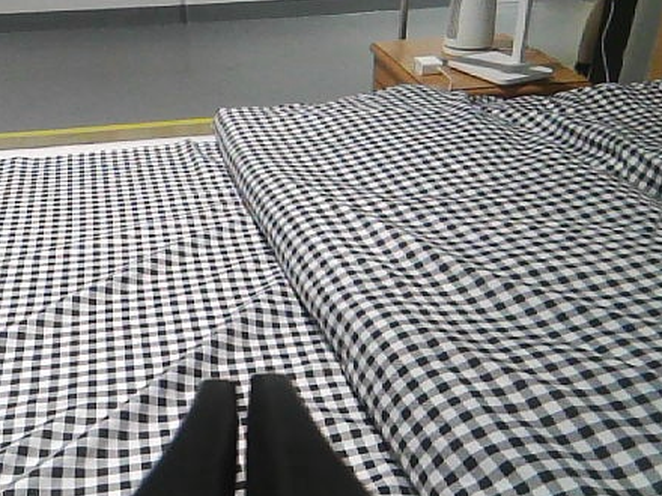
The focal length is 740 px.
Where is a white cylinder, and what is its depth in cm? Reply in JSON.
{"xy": [473, 14], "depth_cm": 194.4}
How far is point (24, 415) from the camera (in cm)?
77.3
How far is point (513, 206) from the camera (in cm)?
98.8
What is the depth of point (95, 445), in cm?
72.6
